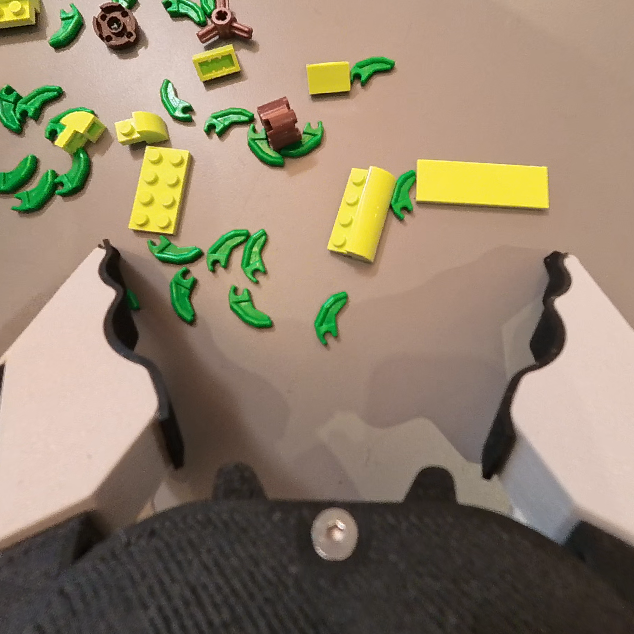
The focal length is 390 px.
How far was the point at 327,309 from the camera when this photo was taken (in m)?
0.14

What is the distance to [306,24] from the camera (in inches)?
5.64

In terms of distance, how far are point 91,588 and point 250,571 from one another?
0.02 m

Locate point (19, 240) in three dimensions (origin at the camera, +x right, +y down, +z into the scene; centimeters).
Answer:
(-10.7, -2.9, 14.4)

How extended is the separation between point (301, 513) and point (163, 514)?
1.9 cm

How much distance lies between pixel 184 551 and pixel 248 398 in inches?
3.37

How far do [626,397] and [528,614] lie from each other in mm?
46

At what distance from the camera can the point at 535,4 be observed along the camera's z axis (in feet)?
0.46

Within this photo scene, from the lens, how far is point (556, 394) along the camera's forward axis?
0.240 feet

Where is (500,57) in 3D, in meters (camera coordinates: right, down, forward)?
(0.074, -0.104, 0.139)

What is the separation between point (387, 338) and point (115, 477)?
93mm

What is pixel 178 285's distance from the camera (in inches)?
5.48

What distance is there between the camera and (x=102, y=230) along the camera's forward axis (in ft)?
0.47

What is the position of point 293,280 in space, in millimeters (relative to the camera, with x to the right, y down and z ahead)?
(-8, -14, 140)

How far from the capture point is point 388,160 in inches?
5.51

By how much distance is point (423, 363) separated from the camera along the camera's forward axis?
137 millimetres

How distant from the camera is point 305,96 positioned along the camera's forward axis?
0.467 ft
